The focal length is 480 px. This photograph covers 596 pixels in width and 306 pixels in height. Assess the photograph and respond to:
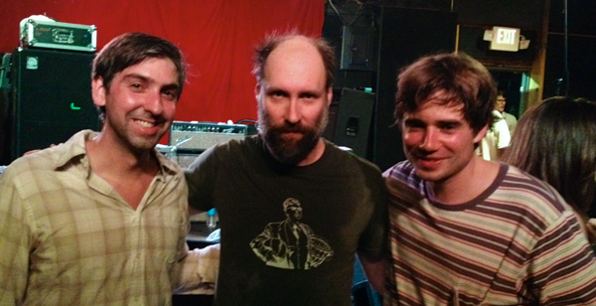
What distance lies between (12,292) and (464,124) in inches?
48.3

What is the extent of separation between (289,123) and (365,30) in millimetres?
4006

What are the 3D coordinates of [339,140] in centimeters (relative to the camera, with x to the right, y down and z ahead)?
(39, -12, 455)

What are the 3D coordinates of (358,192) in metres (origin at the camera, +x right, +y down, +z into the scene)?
(0.19, 0.12, 1.49)

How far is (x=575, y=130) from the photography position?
1.53 m

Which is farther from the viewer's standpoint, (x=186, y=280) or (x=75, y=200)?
(x=186, y=280)

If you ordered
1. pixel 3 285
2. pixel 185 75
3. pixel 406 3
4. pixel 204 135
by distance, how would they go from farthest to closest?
pixel 406 3
pixel 204 135
pixel 185 75
pixel 3 285

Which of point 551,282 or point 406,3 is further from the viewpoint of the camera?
point 406,3

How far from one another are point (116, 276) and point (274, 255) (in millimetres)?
442

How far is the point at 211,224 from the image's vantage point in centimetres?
265

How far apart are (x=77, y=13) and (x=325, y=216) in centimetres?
438

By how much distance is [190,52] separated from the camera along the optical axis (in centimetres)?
543

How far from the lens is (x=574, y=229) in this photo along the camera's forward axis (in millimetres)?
1241

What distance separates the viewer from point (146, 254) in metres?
1.31

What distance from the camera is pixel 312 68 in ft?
4.73

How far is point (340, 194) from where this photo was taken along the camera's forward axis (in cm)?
147

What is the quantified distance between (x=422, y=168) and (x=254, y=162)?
0.51 m

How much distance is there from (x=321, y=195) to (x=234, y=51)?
445cm

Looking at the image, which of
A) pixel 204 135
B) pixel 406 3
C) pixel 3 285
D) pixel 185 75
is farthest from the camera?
pixel 406 3

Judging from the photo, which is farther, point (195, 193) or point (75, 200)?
point (195, 193)

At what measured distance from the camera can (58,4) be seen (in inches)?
186

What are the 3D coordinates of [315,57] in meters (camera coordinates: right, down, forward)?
(0.05, -0.30, 1.47)

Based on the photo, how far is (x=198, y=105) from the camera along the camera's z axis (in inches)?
219
